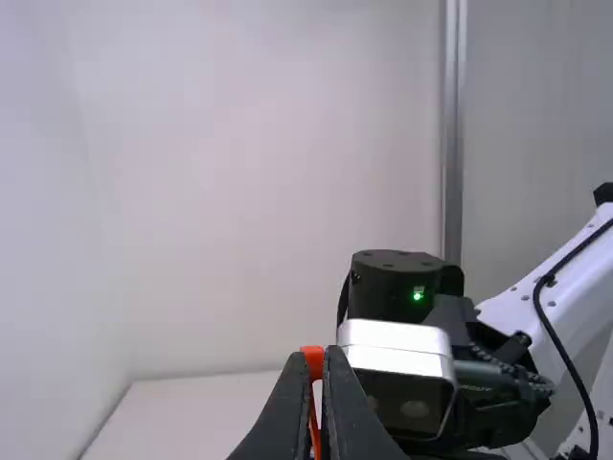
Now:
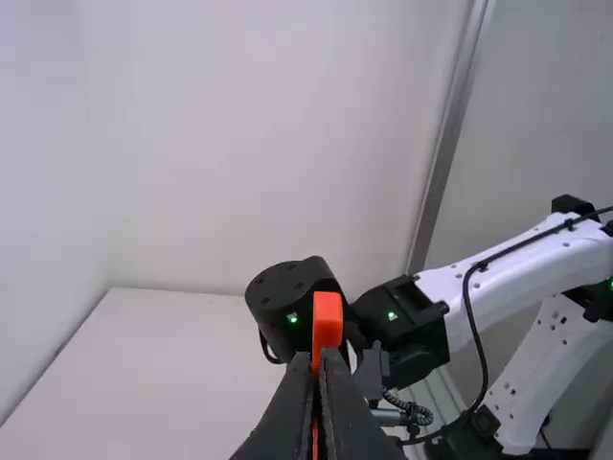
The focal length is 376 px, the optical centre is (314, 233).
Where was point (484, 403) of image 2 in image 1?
[575, 444]
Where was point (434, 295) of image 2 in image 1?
moved
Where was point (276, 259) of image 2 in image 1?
[301, 322]
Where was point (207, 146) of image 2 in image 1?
[213, 218]
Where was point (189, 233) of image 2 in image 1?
[207, 310]
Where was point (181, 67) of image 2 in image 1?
[178, 148]
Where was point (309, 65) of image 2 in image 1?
[299, 122]
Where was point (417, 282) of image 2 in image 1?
moved
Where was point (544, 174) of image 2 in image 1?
[564, 181]
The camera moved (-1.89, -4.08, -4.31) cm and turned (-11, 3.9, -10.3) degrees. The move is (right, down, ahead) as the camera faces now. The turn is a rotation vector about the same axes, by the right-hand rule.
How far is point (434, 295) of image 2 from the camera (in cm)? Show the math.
In image 1: it moved, so can't triangulate
Estimated depth ≈ 33.6 cm
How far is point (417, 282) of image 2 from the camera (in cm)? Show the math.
In image 1: it moved, so can't triangulate
Estimated depth ≈ 35.6 cm
